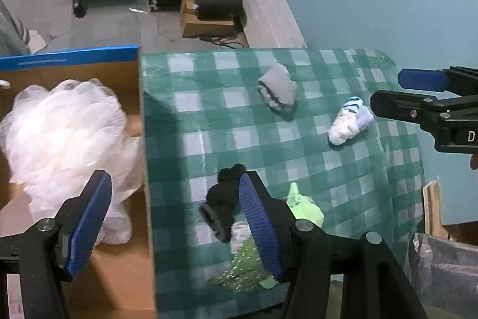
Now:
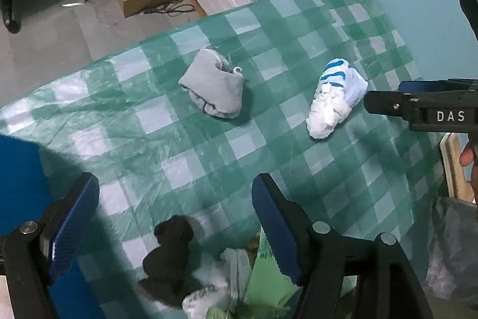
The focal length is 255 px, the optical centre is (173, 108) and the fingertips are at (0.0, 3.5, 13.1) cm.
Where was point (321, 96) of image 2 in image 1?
[341, 116]
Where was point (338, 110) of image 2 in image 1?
[351, 128]
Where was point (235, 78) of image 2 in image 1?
[294, 86]
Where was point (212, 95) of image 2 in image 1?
[279, 91]
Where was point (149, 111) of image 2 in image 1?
[232, 94]
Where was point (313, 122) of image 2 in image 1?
[333, 131]
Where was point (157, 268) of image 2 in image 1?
[218, 197]
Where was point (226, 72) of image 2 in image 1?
[291, 81]
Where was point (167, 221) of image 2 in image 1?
[229, 168]
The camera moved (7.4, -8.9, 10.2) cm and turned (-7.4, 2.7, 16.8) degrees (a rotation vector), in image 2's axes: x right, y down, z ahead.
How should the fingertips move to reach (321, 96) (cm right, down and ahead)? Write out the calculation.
In image 1: (341, 116)
Lens distortion: too large to triangulate
Depth ≈ 22.9 cm
Right of the camera ≈ 15.1 cm
Down from the camera ≈ -1.3 cm
From the fingertips = (right, down, depth) − fingertips = (15.1, -1.3, 22.9) − (0.0, 3.5, 13.1) = (15.1, -4.8, 9.8) cm
Would closing now pinch that exact spot? no
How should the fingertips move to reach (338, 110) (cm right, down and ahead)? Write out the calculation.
In image 1: (351, 128)
Lens distortion: too large to triangulate
Depth ≈ 21.9 cm
Right of the camera ≈ 16.7 cm
Down from the camera ≈ 0.2 cm
From the fingertips = (right, down, depth) − fingertips = (16.7, 0.2, 21.9) − (0.0, 3.5, 13.1) = (16.7, -3.3, 8.8) cm
Would closing now pinch that exact spot? no
